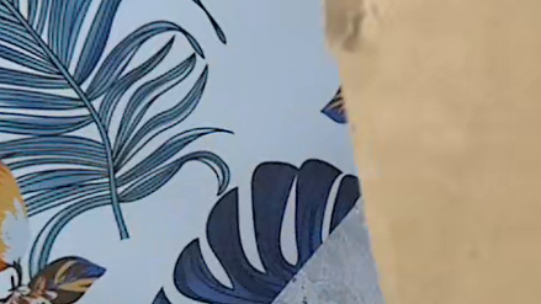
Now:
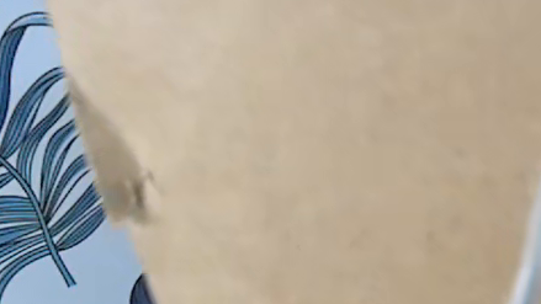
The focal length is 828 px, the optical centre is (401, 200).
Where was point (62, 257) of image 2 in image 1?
[121, 209]
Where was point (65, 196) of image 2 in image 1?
[140, 148]
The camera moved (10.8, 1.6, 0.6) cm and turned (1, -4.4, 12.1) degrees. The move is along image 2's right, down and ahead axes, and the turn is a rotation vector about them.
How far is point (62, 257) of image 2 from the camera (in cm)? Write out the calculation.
Match in image 1: (121, 209)
Lens distortion: small
With the camera's turn undone = (121, 209) rotated by (-1, 4.4, -12.1) degrees = (199, 274)
Shift in x = 199 - 62 = 137 px
Pixels from centre = 199 - 401 = -202 px
Depth = (focal length · move right - pixels from centre · move ahead) / shift = (828 · 10.8 - (-202) · 0.6) / 137 = (8942.4 - (-121.2)) / 137 = 9063.6 / 137 = 66.2 cm
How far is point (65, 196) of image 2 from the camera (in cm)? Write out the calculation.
Match in image 1: (140, 148)
Lens distortion: small
With the camera's turn undone = (140, 148) rotated by (-1, 4.4, -12.1) degrees = (205, 211)
Shift in x = 205 - 65 = 140 px
Pixels from centre = 205 - 401 = -196 px
Depth = (focal length · move right - pixels from centre · move ahead) / shift = (828 · 10.8 - (-196) · 0.6) / 140 = (8942.4 - (-117.6)) / 140 = 9060 / 140 = 64.7 cm
